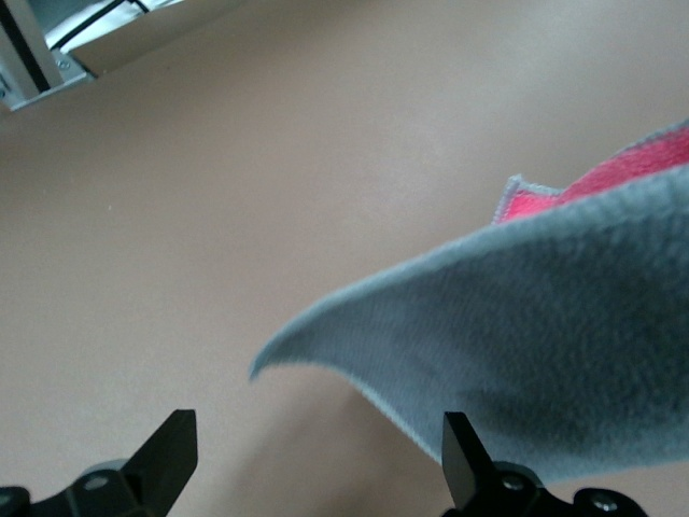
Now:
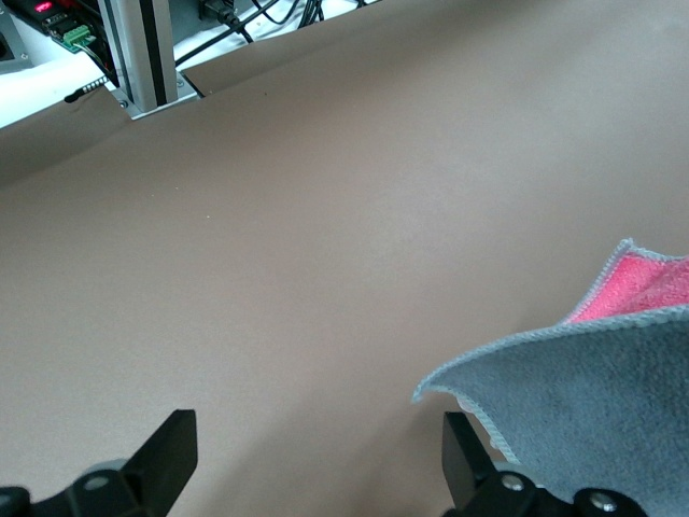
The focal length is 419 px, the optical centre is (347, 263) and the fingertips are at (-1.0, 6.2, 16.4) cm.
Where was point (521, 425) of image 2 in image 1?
[402, 393]
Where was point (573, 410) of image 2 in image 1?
[437, 371]
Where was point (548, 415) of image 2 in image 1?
[420, 379]
